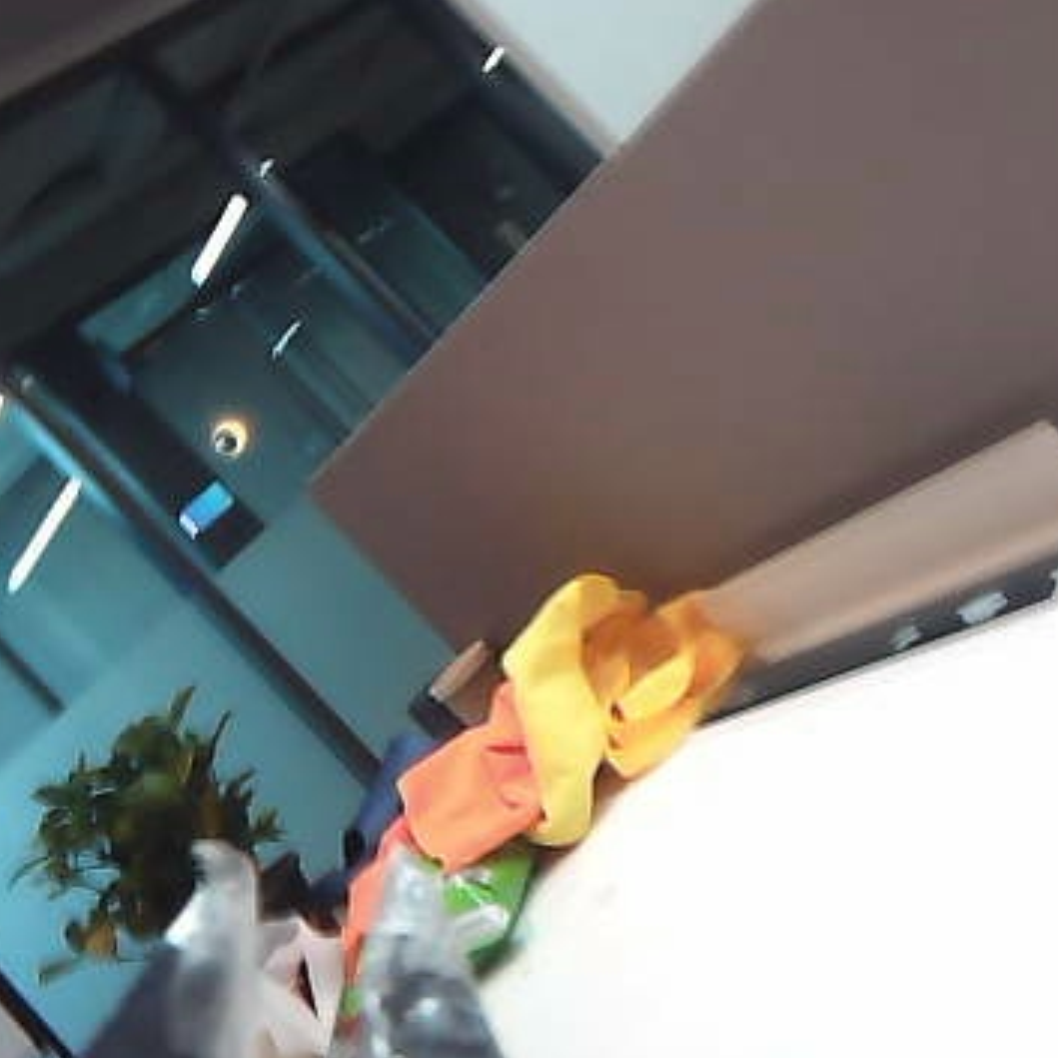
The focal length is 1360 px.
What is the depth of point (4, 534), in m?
4.351
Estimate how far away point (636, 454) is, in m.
1.069
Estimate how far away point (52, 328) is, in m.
4.663
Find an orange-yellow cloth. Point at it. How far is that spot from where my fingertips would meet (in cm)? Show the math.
Where the fingertips would meet: at (321, 877), depth ≈ 9.6 cm
Orange-yellow cloth: at (615, 678), depth ≈ 109.2 cm
Ahead = object depth - fingertip depth = 109.2 - 9.6 = 99.6 cm
Right of the fingertips ≈ 14.3 cm
Down from the fingertips ≈ 22.9 cm
Distance = √(ahead² + right² + down²) = √(99.6² + 14.3² + 22.9²) = 103.2 cm
